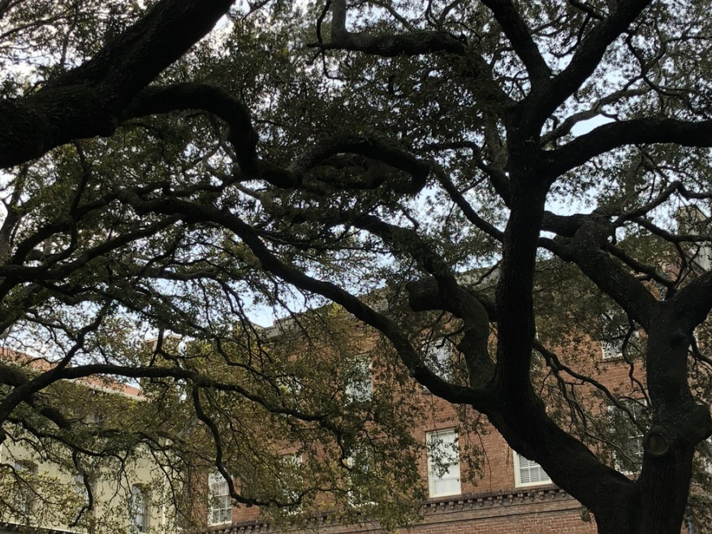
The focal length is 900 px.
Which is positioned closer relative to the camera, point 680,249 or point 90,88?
point 90,88

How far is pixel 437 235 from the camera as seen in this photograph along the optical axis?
12.6 meters

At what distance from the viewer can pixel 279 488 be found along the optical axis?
51.8 ft

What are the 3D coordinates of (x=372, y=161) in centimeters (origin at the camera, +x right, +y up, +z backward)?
(19, 125, -1069)

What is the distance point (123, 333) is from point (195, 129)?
708cm

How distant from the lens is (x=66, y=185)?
11.3 metres

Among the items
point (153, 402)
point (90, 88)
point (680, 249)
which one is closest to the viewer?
point (90, 88)

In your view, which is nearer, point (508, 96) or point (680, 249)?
point (508, 96)

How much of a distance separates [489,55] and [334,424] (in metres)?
6.05

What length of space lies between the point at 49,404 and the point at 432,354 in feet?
22.1

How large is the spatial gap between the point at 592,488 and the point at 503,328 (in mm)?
1802

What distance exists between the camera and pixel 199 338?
1338 centimetres

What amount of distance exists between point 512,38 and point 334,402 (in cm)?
681

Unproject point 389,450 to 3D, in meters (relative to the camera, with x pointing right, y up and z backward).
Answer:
(0.51, -2.87, -14.07)

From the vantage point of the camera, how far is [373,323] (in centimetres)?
1064

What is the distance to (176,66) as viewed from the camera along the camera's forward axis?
10.9 metres

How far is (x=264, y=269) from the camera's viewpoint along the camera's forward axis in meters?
11.4

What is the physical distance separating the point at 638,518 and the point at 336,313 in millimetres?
8743

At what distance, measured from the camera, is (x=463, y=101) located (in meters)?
9.65

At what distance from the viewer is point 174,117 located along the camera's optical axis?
10744mm

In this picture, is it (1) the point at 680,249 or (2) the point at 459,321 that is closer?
(1) the point at 680,249

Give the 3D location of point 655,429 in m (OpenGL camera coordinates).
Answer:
(2.75, -1.50, -8.48)

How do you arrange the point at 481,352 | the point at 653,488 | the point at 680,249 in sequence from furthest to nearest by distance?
the point at 680,249 > the point at 481,352 > the point at 653,488
